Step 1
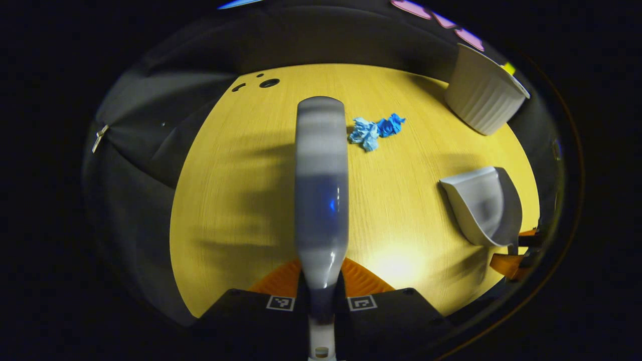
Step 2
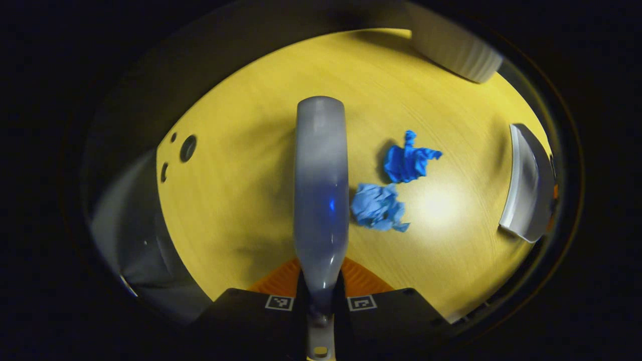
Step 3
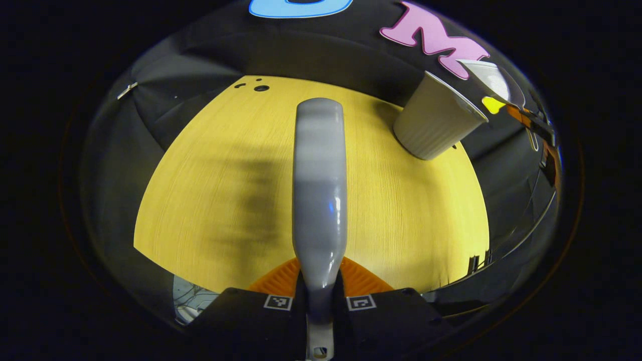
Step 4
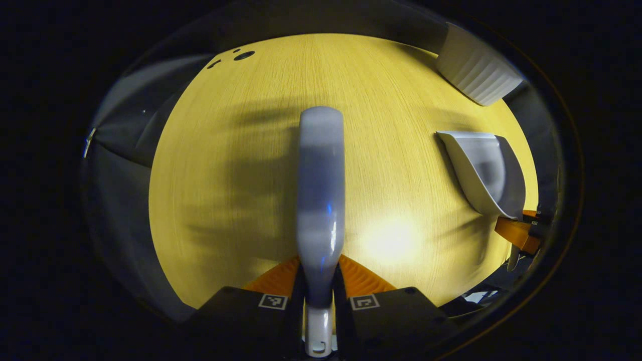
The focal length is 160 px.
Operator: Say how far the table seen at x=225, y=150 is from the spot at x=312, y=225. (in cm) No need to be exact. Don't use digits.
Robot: sixteen centimetres
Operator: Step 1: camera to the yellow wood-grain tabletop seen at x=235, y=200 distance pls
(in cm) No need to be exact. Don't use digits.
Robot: twenty centimetres
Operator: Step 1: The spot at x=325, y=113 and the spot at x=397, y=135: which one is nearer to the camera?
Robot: the spot at x=325, y=113
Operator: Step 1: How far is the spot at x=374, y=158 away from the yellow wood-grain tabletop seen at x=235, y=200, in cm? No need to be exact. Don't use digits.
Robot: twenty centimetres
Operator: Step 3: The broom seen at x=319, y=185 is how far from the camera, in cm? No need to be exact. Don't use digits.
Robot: ten centimetres
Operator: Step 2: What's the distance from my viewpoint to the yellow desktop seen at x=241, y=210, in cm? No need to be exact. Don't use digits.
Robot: sixteen centimetres
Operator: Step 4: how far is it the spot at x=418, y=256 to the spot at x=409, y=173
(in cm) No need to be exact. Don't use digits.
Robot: twelve centimetres
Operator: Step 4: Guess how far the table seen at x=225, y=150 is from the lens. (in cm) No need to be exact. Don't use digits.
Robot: seventeen centimetres
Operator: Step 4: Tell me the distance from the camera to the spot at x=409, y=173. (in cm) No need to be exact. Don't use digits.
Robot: seventeen centimetres
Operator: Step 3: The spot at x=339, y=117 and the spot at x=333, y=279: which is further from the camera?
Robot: the spot at x=339, y=117
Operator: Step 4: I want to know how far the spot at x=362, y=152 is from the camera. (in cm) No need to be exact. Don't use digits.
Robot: seventeen centimetres
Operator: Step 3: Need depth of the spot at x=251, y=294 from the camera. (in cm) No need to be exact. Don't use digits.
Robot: seven centimetres
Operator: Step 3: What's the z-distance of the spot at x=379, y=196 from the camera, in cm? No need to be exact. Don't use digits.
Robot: thirty centimetres
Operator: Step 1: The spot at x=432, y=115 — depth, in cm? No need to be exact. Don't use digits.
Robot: twenty-five centimetres
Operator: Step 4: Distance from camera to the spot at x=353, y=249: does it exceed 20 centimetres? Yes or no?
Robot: no
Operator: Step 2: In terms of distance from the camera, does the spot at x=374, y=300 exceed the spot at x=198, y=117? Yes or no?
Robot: no
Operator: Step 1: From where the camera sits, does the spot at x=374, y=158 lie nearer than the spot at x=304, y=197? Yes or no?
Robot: no
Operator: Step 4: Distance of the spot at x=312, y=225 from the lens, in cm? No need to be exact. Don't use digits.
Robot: ten centimetres
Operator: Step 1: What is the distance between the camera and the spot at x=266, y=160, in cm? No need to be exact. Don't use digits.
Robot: twenty-two centimetres
